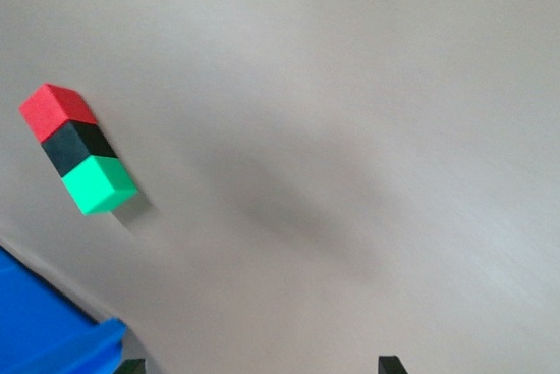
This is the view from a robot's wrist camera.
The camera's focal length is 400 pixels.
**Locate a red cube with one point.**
[53, 108]

